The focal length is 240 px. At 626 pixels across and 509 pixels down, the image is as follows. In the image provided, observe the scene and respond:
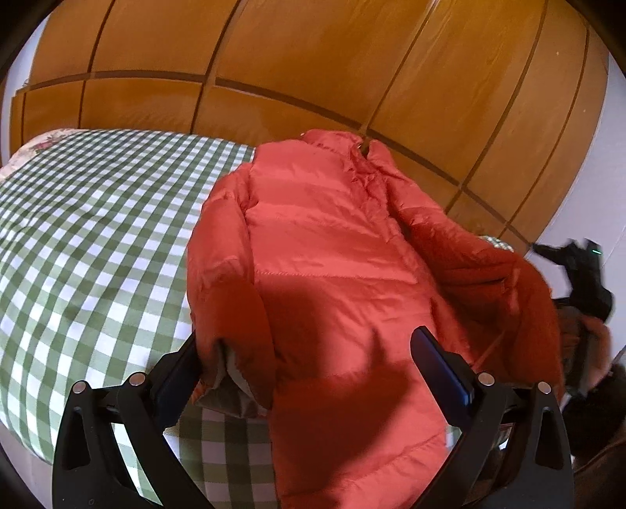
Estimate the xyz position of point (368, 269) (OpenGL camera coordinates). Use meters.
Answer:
(0.048, -0.004, -0.215)

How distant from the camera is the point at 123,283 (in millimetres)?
166

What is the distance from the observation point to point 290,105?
506 mm

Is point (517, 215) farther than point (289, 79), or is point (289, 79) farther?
point (517, 215)

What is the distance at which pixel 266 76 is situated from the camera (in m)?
0.444

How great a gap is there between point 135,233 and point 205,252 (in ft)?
0.536

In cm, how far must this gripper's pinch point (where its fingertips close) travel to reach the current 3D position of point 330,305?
4.4

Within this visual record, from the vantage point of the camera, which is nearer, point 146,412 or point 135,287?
point 146,412

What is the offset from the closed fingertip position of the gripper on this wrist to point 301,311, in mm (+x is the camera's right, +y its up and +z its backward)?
(-9, 3, -32)

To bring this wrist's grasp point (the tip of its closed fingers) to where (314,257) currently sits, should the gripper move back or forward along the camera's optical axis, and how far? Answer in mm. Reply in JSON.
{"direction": "forward", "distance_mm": 69}

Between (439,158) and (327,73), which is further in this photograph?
(439,158)

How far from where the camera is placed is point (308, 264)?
0.635 feet

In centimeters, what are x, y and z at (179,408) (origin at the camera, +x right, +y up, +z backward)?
(-4.9, -5.2, -6.7)

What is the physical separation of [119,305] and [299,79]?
1.911 feet

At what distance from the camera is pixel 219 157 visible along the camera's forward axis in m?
0.419

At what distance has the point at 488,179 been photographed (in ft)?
2.210

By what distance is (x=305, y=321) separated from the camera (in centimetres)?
15.8

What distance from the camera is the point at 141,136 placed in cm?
36.9

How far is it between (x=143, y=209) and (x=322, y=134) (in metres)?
0.428

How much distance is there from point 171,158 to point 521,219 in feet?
4.364

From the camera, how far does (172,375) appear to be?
0.068 metres

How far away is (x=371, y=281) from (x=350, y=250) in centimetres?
3.5

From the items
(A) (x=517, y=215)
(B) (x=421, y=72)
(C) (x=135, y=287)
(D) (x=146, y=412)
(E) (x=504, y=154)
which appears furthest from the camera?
(A) (x=517, y=215)

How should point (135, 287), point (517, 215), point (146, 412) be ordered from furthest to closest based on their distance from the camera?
point (517, 215) → point (135, 287) → point (146, 412)

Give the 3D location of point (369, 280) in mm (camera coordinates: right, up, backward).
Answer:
(47, -13, -207)

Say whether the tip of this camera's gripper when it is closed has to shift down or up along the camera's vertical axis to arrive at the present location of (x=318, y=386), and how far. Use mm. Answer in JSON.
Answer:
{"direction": "down", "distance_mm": 37}

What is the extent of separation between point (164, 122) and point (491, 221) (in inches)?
47.45
